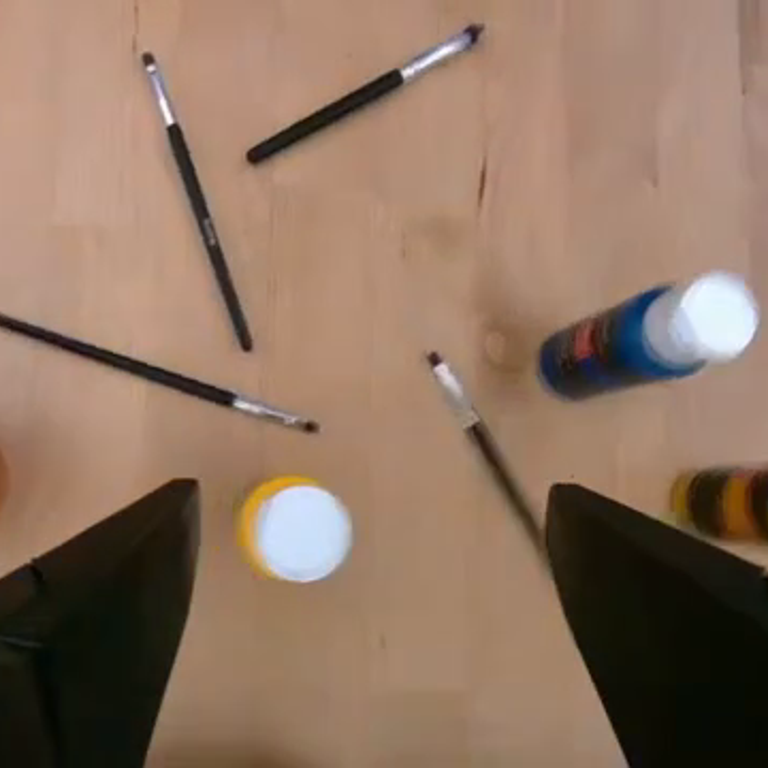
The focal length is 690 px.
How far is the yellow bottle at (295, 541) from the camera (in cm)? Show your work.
Actual size ≈ 2.9 cm
Edges: (295, 476), (295, 583)
Size in the image = 583 − 476 = 107 px
Depth = focal length × actual size / size in the image = 690 × 2.9 / 107 = 18.7 cm
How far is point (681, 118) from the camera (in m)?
0.345
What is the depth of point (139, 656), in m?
0.081
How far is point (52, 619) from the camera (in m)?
0.062
